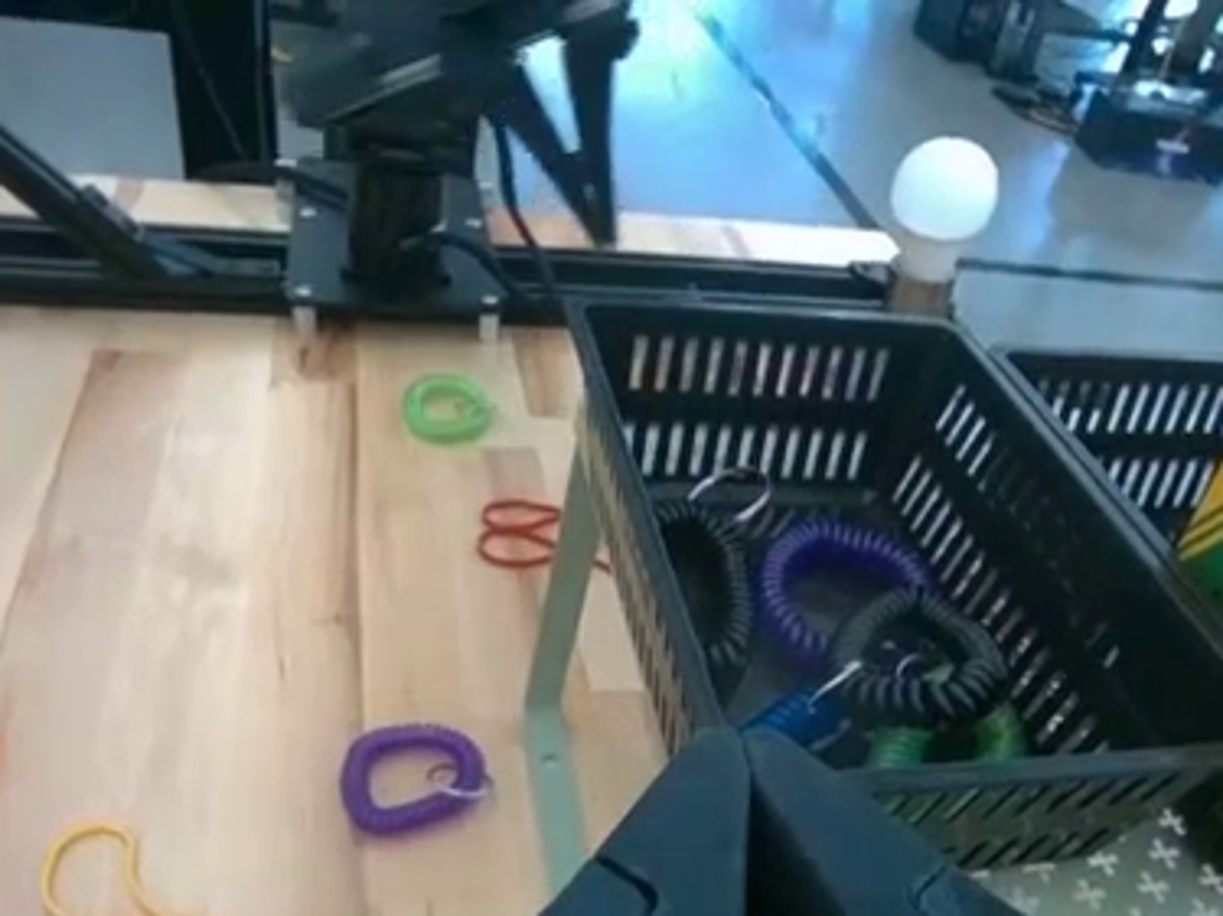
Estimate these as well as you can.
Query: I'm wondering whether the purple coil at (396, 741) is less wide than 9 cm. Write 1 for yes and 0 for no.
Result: 1
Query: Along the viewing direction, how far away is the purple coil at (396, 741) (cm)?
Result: 40.5 cm
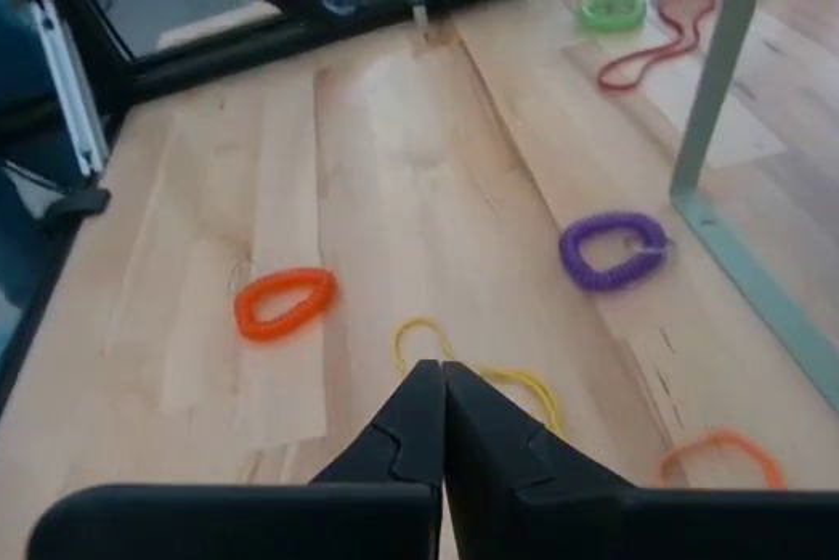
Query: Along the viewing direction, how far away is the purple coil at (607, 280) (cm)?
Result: 25.4 cm
